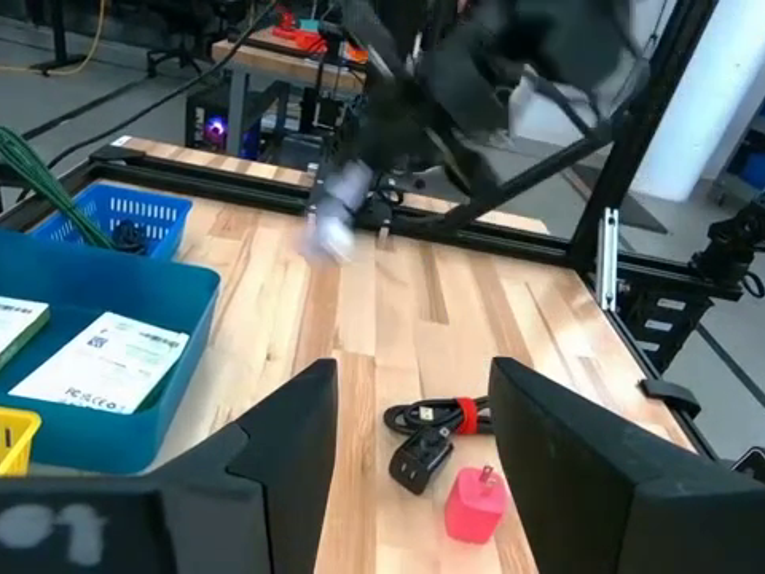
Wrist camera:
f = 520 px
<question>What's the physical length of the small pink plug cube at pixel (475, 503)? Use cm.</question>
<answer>5.8</answer>
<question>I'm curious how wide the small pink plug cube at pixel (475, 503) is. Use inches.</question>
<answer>1.5</answer>
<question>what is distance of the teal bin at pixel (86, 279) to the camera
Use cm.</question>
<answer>46.9</answer>
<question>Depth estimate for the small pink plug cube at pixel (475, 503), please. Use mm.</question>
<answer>353</answer>
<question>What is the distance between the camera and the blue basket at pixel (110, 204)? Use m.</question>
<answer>0.602</answer>
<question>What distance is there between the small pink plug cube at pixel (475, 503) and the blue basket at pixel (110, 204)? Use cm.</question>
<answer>51.5</answer>
